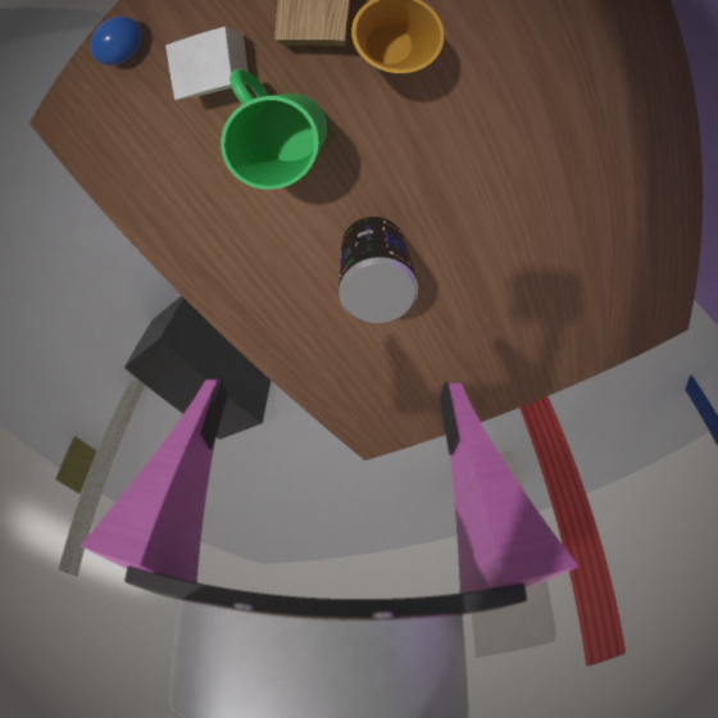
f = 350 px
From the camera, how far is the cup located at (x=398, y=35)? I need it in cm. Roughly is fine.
Roughly 22 centimeters.

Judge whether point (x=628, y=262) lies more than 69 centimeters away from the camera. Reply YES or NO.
NO

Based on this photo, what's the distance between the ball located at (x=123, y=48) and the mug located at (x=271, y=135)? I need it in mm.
The distance is about 189 millimeters.

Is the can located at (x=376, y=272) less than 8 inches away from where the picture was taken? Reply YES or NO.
NO

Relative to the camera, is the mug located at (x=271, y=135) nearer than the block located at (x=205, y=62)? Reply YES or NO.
NO

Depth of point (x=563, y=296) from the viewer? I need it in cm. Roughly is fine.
Roughly 44 centimeters from the viewpoint.

